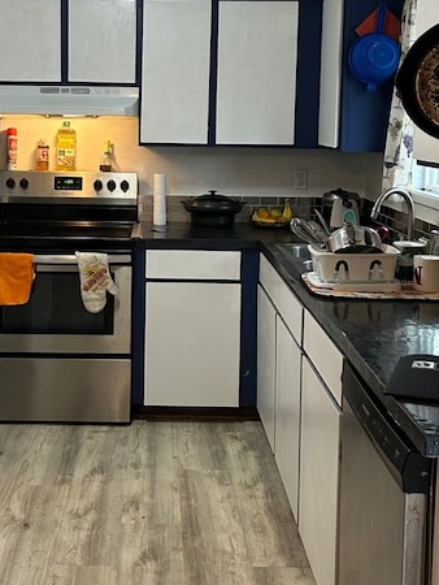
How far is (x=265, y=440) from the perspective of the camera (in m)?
3.79

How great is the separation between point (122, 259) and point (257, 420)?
3.52ft

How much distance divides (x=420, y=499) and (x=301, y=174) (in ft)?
10.1

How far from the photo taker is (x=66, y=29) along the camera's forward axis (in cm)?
394

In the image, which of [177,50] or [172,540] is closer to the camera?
[172,540]

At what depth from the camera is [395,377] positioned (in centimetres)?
172

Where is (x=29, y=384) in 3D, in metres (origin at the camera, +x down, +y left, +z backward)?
(0.44, 0.93, -3.83)

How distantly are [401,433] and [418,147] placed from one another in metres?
1.17

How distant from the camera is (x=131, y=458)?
355 centimetres

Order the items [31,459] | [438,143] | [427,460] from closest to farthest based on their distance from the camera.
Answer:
[427,460] → [438,143] → [31,459]

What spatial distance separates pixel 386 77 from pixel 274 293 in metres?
1.17

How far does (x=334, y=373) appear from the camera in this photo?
223 centimetres

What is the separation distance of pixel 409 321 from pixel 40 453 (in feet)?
6.37

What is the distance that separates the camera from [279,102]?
13.4 ft

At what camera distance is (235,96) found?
405 centimetres

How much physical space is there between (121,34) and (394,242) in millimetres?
1827

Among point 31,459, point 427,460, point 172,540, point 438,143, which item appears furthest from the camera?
point 31,459

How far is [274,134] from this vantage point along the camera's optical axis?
162 inches

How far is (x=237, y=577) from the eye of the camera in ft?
8.76

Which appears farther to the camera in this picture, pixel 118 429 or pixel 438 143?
pixel 118 429

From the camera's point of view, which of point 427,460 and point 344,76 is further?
point 344,76

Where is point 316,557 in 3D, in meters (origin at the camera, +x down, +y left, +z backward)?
(0.79, -0.29, -2.49)

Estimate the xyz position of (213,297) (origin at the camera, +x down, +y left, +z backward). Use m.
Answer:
(0.02, 0.03, -3.86)
